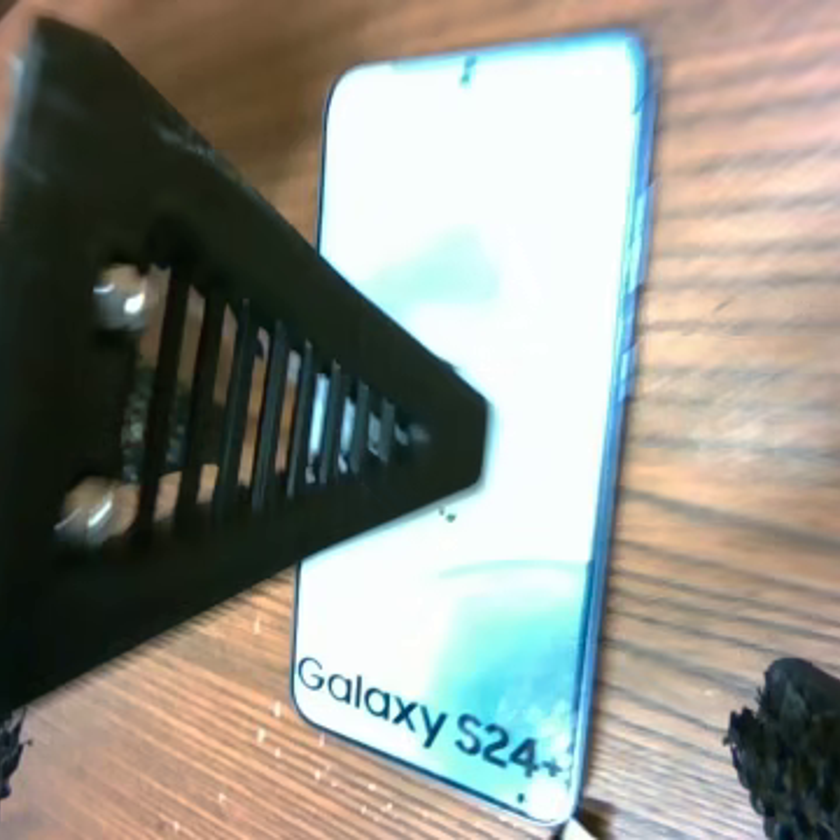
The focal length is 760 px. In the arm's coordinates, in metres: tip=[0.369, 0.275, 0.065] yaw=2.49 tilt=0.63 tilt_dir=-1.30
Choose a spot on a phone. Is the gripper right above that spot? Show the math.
Phone: at (486, 141)
Going straight down, the gripper lands at: (576, 564)
Error right in the picture ≈ -0.021 m
Error up in the picture ≈ 0.091 m
Picture right, in the arm's axes = (cos(yaw), sin(yaw)) = (cos(2.49), sin(2.49)) = (-0.795, 0.606)
Picture up, in the arm's axes = (-sin(yaw), cos(yaw)) = (-0.606, -0.795)
Move = error right × picture right + error up × picture up = -0.021 × (-0.795, 0.606) + 0.091 × (-0.606, -0.795) = (-0.038, -0.085) m
Goal = tip + move = (0.369, 0.275) + (-0.038, -0.085) = (0.331, 0.190) m
Distance to move = √((-0.038)² + (-0.085)²) = 0.093 m
Lined up (within 0.02 m)? 0.093 ≥ 0.02, so no
